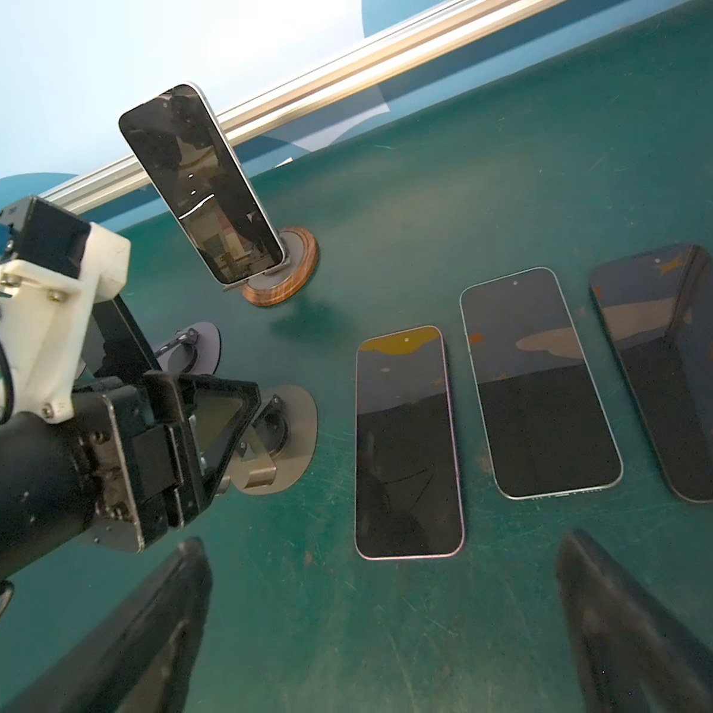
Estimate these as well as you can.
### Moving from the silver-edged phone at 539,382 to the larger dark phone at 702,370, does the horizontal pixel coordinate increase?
Yes.

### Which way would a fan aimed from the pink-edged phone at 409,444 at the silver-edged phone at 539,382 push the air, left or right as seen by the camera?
Right.

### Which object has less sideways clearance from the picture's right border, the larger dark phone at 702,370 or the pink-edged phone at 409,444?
The larger dark phone.

